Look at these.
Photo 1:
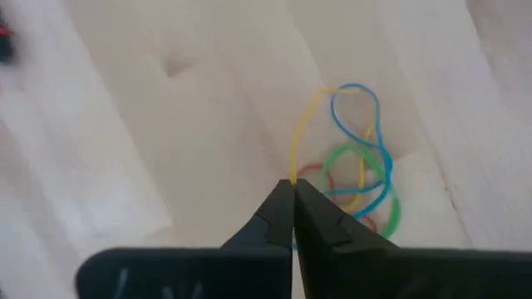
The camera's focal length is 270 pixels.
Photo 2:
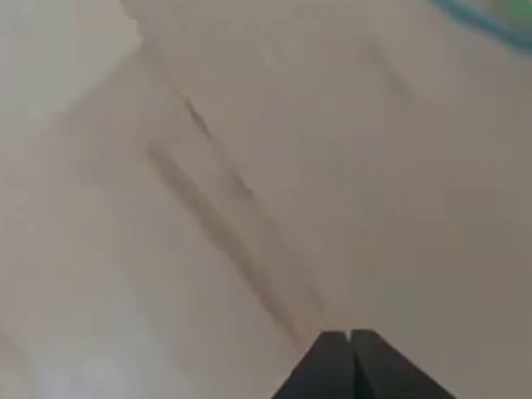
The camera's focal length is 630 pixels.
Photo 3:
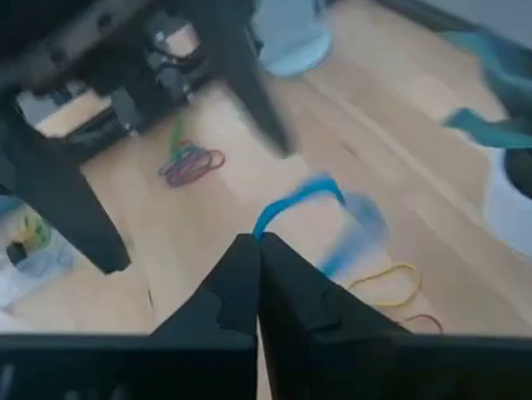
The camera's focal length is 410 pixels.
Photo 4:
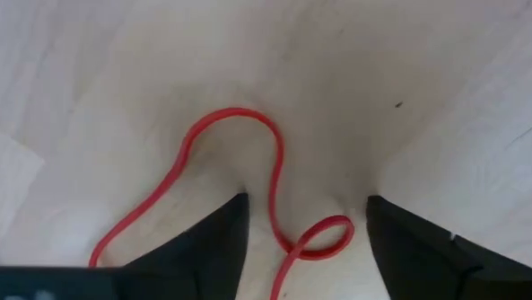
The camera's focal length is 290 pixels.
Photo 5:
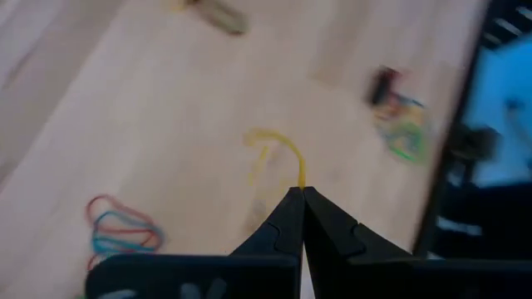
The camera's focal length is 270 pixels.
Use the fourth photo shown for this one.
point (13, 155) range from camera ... 3.7 in
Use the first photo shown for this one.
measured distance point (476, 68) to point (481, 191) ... 3.1 in
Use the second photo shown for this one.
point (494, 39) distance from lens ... 5.5 in
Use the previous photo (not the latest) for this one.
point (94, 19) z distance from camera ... 3.0 in
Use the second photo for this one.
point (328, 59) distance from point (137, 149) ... 2.2 in
